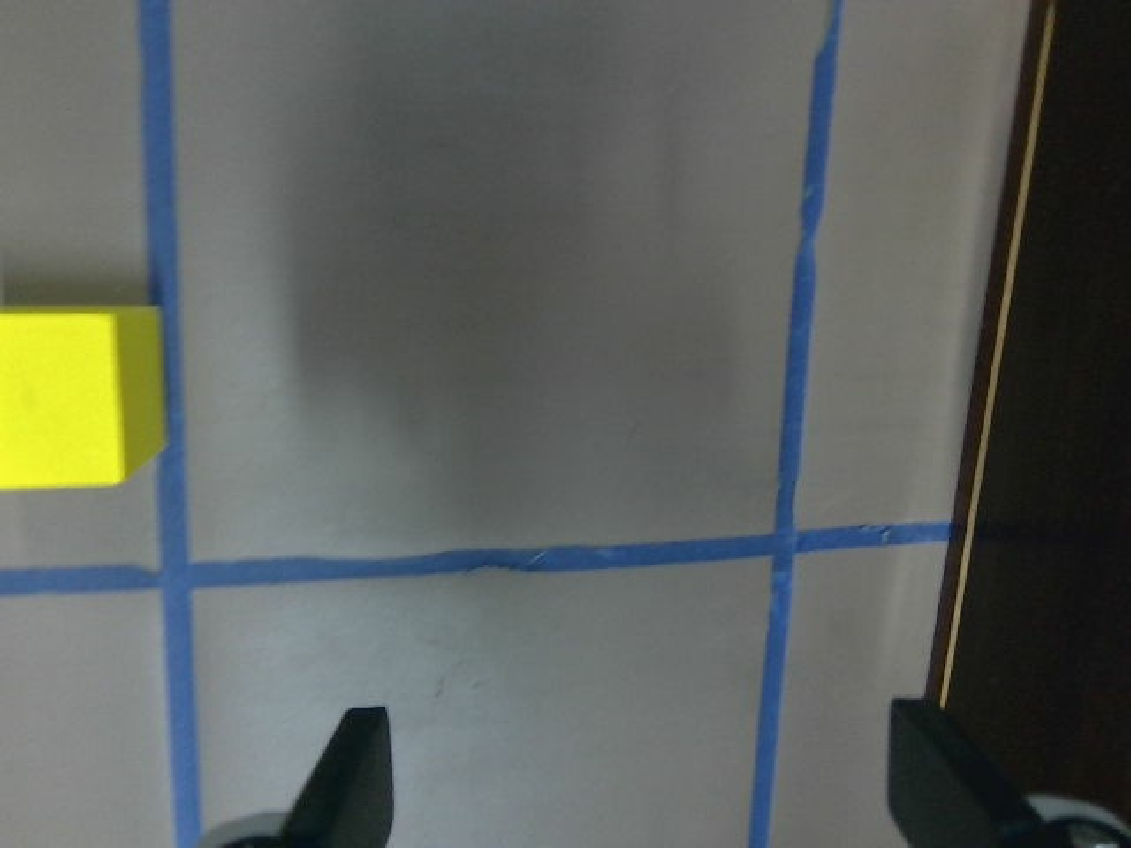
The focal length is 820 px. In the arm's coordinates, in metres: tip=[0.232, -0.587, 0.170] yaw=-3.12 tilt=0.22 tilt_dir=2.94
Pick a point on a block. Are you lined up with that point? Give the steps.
Block: pixel (80, 366)
Where the gripper would land: (515, 509)
Offset right in the picture ≈ -0.130 m
Offset up in the picture ≈ 0.066 m
Picture right, in the arm's axes = (cos(yaw), sin(yaw)) = (cos(-3.12), sin(-3.12)) = (-1.000, -0.022)
Picture up, in the arm's axes = (-sin(yaw), cos(yaw)) = (0.022, -1.000)
Move = offset right × picture right + offset up × picture up = -0.130 × (-1.000, -0.022) + 0.066 × (0.022, -1.000) = (0.131, -0.063) m
Target = tip + move = (0.232, -0.587) + (0.131, -0.063) = (0.363, -0.650) m
Length of the move = √(0.131² + (-0.063)²) = 0.145 m
Lined up (within 0.02 m)? 0.145 ≥ 0.02, so no
